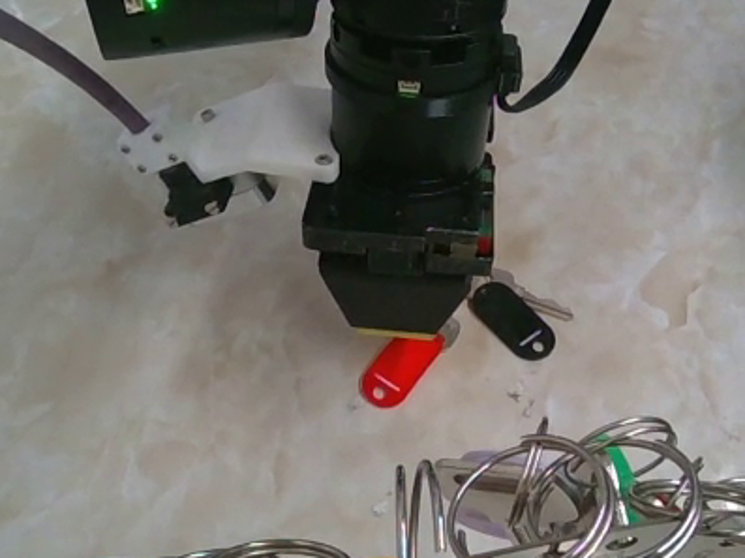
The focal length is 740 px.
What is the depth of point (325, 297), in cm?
37.2
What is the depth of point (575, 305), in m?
0.37
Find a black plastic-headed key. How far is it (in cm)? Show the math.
Location: (509, 322)
Edges: (496, 337), (528, 305)
Apparent span = sqrt((528 - 496)^2 + (337 - 305)^2) = 45 px
Real span: about 2.3 cm
Distance = focal length * real span / apparent span = 740 * 2.3 / 45 = 37.8 cm
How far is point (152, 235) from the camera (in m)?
0.40
